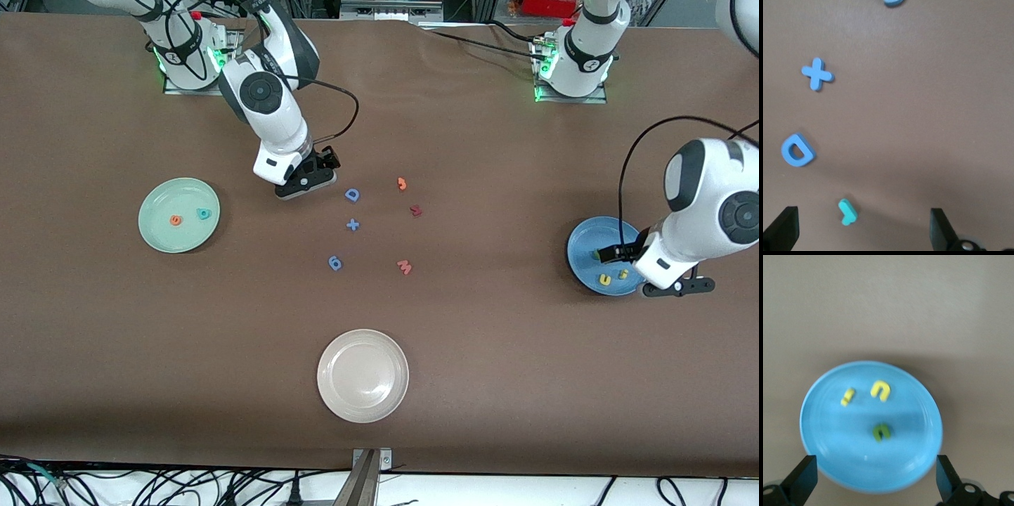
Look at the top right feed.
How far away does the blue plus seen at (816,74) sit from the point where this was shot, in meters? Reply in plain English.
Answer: The estimated depth of the blue plus seen at (816,74) from the camera is 0.217 m.
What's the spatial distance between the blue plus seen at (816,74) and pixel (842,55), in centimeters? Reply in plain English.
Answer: The direct distance between the blue plus seen at (816,74) and pixel (842,55) works out to 3.1 cm.
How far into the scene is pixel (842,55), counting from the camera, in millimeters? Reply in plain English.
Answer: Measured from the camera, pixel (842,55) is 221 mm away.
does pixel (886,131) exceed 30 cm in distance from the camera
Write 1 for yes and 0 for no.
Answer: 0
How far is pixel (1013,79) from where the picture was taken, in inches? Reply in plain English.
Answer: The camera sees pixel (1013,79) at a depth of 8.4 in.
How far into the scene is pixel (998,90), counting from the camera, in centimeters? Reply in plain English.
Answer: The camera sees pixel (998,90) at a depth of 21.6 cm.
